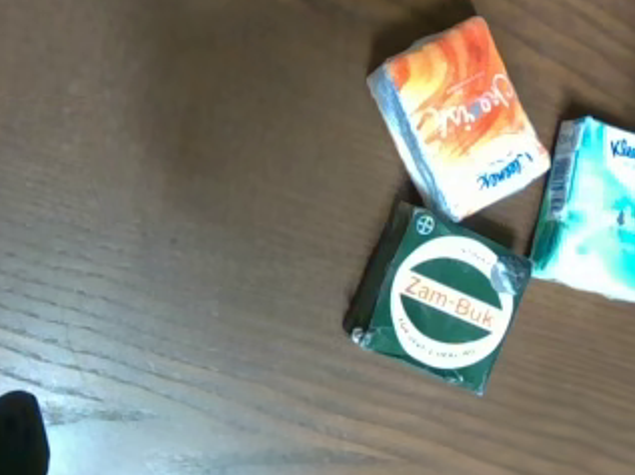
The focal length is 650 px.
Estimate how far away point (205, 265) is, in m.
0.27
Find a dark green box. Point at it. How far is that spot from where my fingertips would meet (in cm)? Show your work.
Where the fingertips would meet: pixel (345, 430), depth ≈ 9.5 cm
Dark green box: pixel (441, 287), depth ≈ 27.3 cm
Ahead = object depth − fingertip depth = 27.3 − 9.5 = 17.8 cm
Right of the fingertips ≈ 3.9 cm
Down from the fingertips ≈ 0.3 cm
Straight-line distance = √(ahead² + right² + down²) = √(17.8² + 3.9² + 0.3²) = 18.2 cm
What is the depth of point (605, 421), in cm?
32.3
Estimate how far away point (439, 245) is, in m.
0.27
